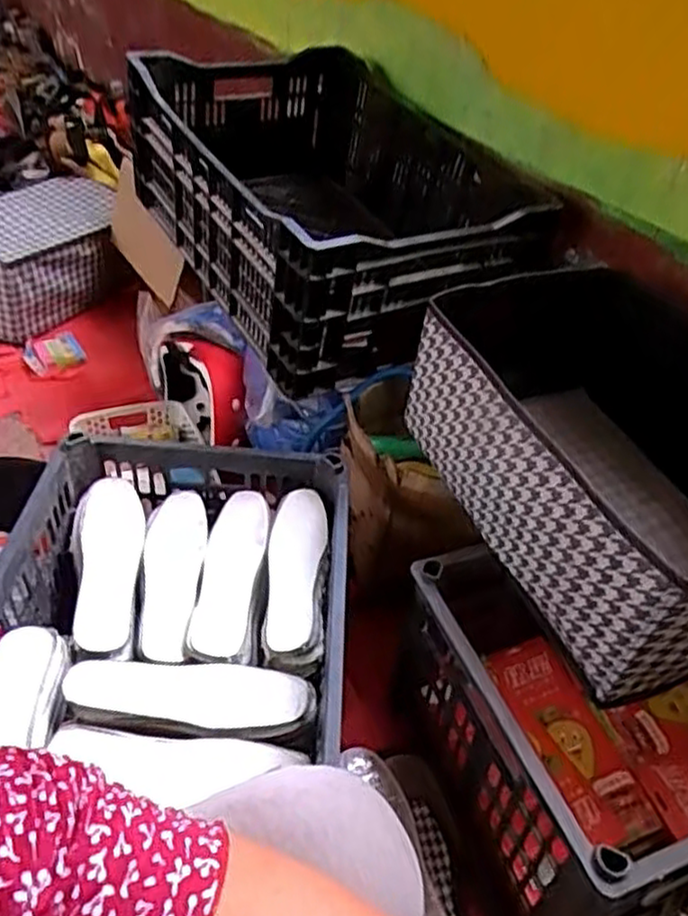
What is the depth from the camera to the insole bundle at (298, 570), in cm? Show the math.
Edge pixels: (299, 488), (291, 672)
Physical span across the view ≈ 20.3 cm
Span in the image = √((299 - 291)² + (672 - 488)²) = 184 px
Focal length ≈ 720 px
Distance = focal length × physical span / span in the image = 720 × 20.3 / 184 = 79.4 cm
